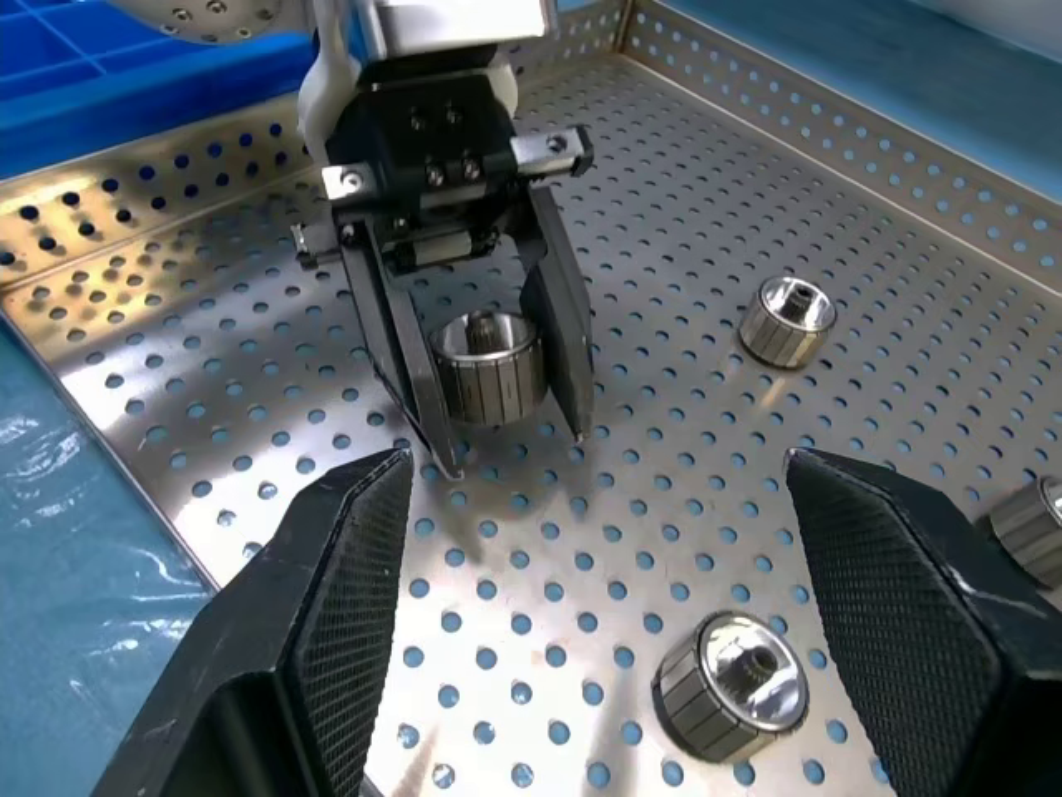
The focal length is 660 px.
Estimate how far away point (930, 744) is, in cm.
6.6
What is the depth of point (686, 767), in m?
0.18
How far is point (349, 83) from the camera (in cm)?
17.7
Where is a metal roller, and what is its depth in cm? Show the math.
Pixel: (485, 399)
Endpoints: (478, 311), (505, 422)
Size in the image = sqrt((505 - 478)^2 + (422 - 311)^2) = 114 px
Physical size: about 3.9 cm
Distance from the camera = focal length * physical size / size in the image = 660 * 3.9 / 114 = 22.6 cm
